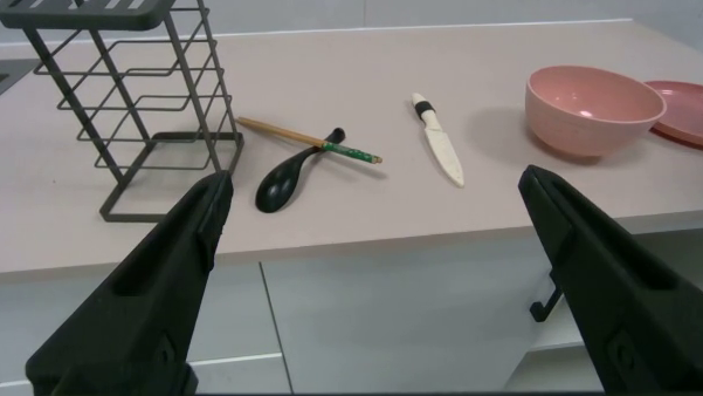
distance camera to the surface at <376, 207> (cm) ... 39.8
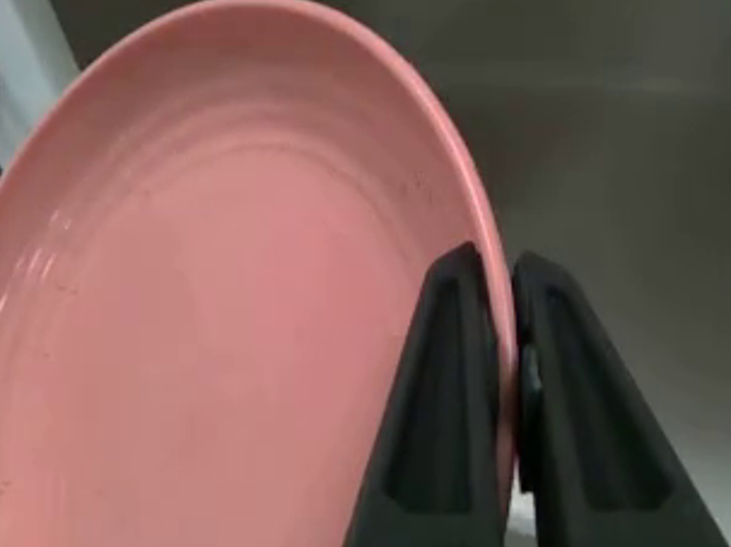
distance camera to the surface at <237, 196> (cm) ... 17.0
